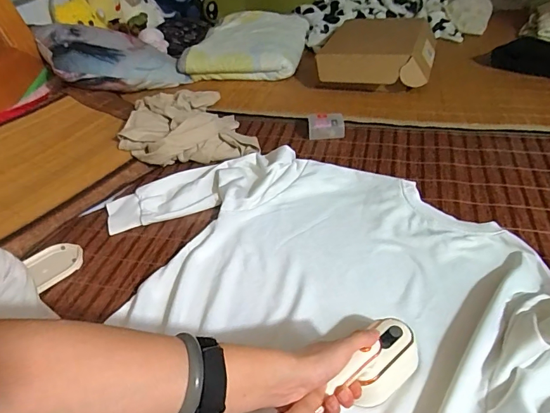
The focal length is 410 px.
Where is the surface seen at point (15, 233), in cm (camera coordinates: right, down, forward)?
(-47.1, 4.9, 73.6)

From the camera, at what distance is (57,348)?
26.6 centimetres

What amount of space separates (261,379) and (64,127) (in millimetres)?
862

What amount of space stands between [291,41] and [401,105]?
0.431 m

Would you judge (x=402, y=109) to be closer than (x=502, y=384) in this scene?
No

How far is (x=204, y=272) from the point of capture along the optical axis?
664 millimetres

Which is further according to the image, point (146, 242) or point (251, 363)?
point (146, 242)

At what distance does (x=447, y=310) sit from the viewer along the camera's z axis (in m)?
0.578

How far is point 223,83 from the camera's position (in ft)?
3.830

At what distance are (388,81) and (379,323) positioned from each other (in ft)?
2.221

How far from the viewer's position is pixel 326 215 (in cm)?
75.0

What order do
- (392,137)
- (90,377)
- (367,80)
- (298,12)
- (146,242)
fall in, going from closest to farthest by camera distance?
(90,377) < (146,242) < (392,137) < (367,80) < (298,12)

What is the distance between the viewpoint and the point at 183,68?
1.153 meters

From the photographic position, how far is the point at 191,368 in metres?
0.321

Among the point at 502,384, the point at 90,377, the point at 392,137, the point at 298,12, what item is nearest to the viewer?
the point at 90,377

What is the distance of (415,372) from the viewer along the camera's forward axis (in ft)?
1.671

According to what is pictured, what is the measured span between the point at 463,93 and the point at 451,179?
347 millimetres

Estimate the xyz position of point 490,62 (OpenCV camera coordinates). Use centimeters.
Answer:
(58.6, -39.2, 110.2)

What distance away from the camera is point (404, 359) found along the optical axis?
0.515 metres

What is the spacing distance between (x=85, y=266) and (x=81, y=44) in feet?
2.144

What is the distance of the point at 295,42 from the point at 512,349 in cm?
101.4

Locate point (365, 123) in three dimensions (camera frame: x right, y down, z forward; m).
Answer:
(0.212, -0.196, 0.953)
